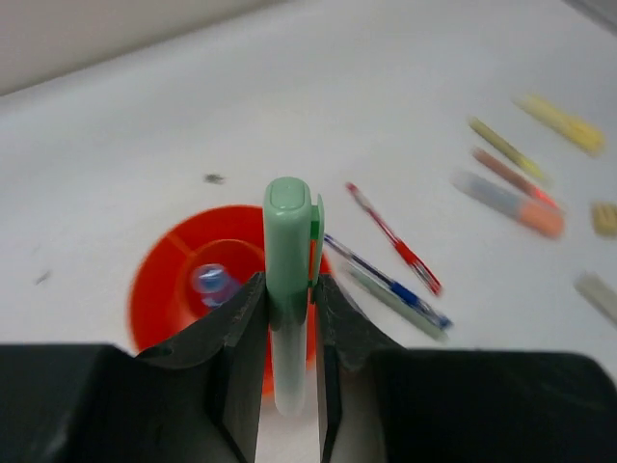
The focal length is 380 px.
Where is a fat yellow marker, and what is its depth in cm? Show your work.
Location: (573, 127)
Opposite edges: (525, 96), (602, 148)
Apparent size = √((602 - 525)² + (148 - 96)²) = 93 px
Actual size ≈ 11.0 cm
Distance = focal length · actual size / apparent size = 380 · 11.0 / 93 = 44.9 cm
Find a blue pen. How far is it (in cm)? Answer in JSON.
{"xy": [440, 320], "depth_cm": 34.8}
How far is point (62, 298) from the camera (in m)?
0.363
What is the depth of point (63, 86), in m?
0.496
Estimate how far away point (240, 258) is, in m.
0.265
